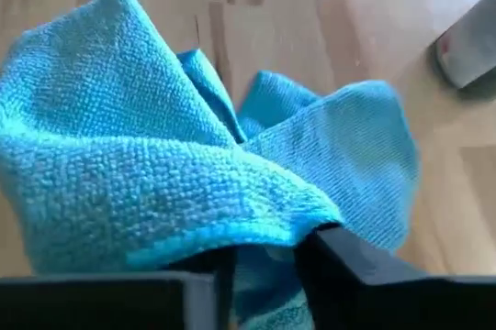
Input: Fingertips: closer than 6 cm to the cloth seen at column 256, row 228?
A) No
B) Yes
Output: B) Yes
